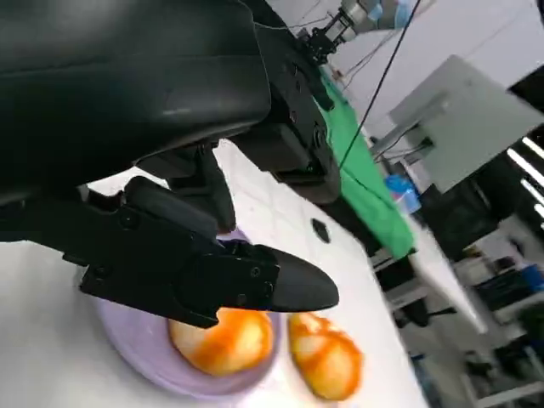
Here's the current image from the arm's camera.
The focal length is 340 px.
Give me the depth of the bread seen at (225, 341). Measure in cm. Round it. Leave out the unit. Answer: 25
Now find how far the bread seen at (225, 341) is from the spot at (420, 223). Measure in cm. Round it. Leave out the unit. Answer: 126
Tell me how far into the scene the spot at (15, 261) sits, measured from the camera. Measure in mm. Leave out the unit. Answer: 213
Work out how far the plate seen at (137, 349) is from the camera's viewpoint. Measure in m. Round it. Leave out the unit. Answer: 0.23
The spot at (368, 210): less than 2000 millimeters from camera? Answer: Yes
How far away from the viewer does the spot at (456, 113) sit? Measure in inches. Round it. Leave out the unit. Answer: 45
